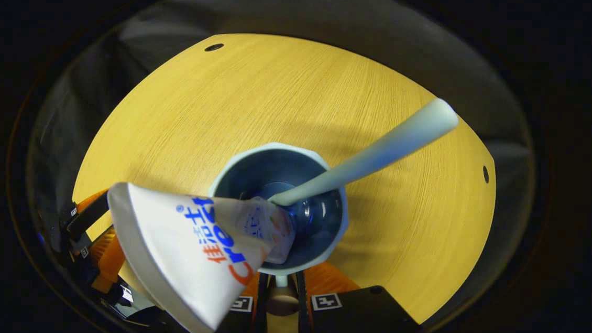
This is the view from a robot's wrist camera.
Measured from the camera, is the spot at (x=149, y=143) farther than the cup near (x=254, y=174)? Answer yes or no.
yes
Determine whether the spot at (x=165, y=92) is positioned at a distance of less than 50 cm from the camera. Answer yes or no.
yes
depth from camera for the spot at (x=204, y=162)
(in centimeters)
18.9
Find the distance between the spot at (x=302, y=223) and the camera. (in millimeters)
136
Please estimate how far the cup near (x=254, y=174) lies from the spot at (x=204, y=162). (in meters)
0.117
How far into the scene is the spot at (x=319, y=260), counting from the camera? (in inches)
3.0
